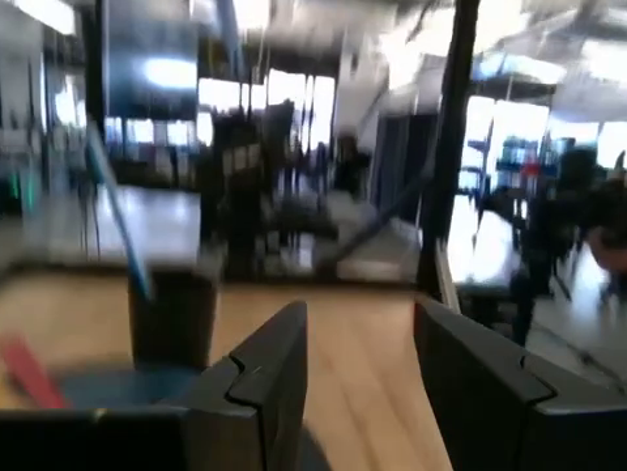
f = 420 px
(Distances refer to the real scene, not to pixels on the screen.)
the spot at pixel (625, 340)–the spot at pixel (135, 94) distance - 293 centimetres
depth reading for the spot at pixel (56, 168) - 432 centimetres
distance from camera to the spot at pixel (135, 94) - 119 centimetres
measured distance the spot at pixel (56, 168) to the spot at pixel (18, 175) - 34 centimetres
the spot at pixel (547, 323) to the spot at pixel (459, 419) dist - 315 centimetres
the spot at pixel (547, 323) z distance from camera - 277 centimetres
